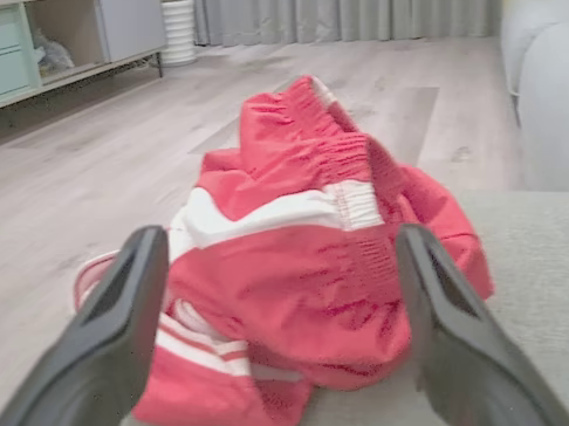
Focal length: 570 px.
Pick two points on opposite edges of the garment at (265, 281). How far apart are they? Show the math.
Physical size ≈ 12.3 cm
Edge pixels: (180, 209), (380, 379)
Size in the image = √((380 − 180)² + (379 − 209)²) = 262 px
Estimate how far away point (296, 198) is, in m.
0.248
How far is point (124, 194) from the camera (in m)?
1.577
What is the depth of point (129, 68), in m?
3.399
